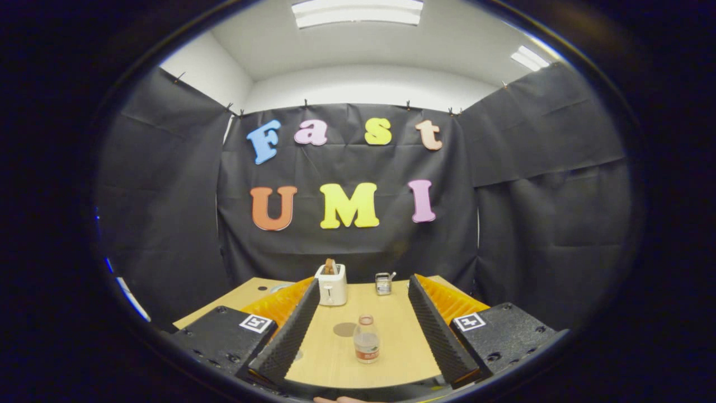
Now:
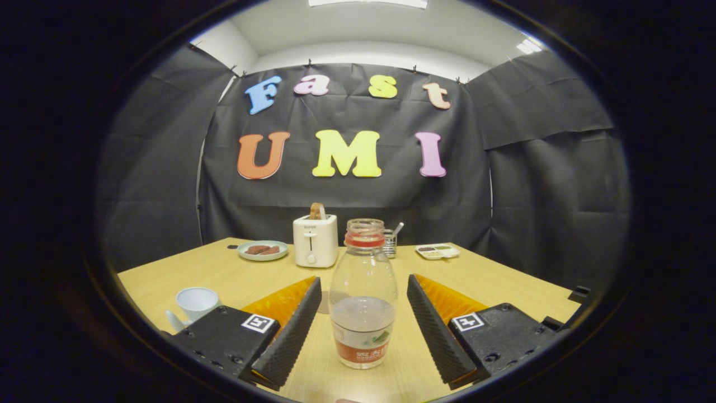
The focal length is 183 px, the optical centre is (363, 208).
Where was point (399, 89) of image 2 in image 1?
[393, 133]
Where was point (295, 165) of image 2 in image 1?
[305, 218]
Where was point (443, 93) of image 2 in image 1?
[435, 131]
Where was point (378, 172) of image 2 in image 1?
[376, 222]
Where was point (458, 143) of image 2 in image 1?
[448, 184]
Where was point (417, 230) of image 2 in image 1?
[409, 267]
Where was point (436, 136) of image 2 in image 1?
[427, 183]
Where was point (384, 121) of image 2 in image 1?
[380, 171]
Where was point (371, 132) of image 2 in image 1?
[369, 184]
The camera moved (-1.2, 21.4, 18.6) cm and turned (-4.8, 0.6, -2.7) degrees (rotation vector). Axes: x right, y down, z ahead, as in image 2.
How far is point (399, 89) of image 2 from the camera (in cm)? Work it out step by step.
Match in image 1: (393, 133)
Lens distortion: too large to triangulate
Depth by eye ≈ 97.2 cm
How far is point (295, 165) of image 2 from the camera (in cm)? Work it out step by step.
Match in image 1: (305, 218)
Lens distortion: too large to triangulate
Depth by eye ≈ 86.8 cm
